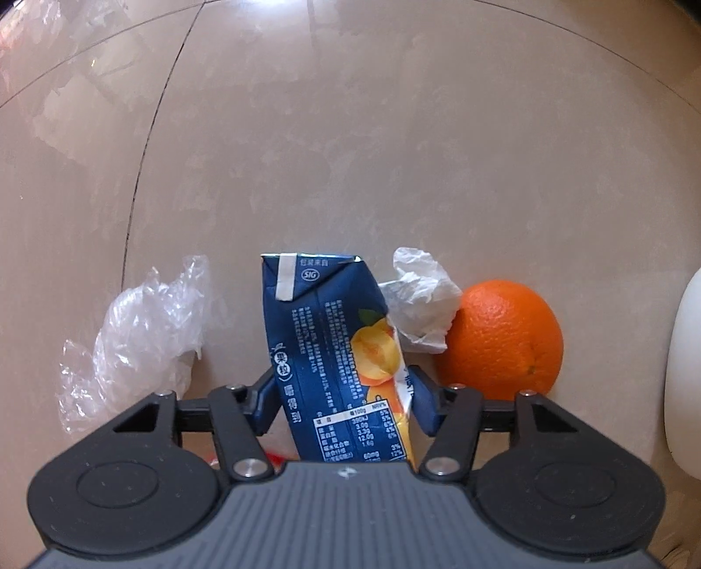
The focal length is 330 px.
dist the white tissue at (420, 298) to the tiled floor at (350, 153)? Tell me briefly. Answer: It's about 4.3 inches.
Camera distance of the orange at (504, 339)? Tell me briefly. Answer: That's 5.6 inches.
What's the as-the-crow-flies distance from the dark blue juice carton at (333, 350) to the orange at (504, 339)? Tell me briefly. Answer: Roughly 3.3 inches in a straight line.
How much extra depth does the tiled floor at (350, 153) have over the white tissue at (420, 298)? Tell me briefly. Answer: It's 1.9 inches farther away.
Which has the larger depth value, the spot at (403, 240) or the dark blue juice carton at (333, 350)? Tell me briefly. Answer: The spot at (403, 240) is more distant.
